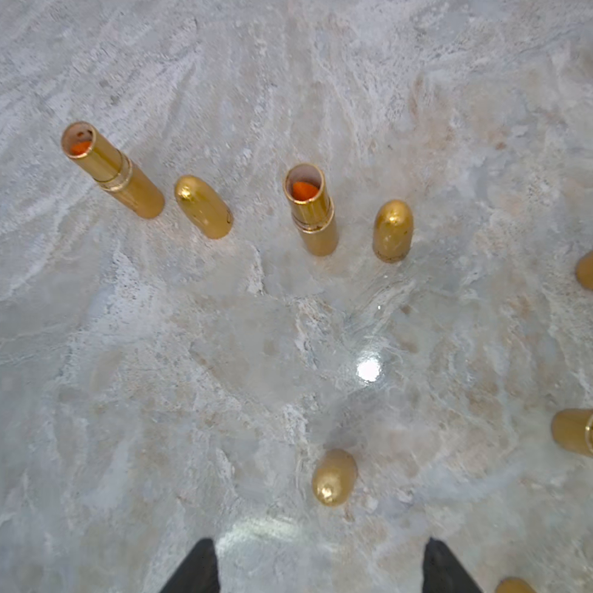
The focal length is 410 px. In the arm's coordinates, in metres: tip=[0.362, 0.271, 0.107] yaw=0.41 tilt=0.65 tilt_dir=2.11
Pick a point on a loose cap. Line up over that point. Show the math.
Loose cap: at (335, 476)
Spot straight below the gripper: (346, 498)
Gap right in the image ≈ -0.005 m
Gap up in the image ≈ 0.008 m
Image right, in the arm's axes = (cos(yaw), sin(yaw)) = (cos(0.41), sin(0.41)) = (0.917, 0.399)
Image up, in the arm's axes = (-sin(yaw), cos(yaw)) = (-0.399, 0.917)
Move = gap right × image right + gap up × image up = -0.005 × (0.917, 0.399) + 0.008 × (-0.399, 0.917) = (-0.008, 0.005) m
Target = tip + move = (0.362, 0.271) + (-0.008, 0.005) = (0.354, 0.276) m
Distance to move = √((-0.008)² + 0.005²) = 0.009 m
Lined up already (within 0.02 m)? 0.009 < 0.02, so yes
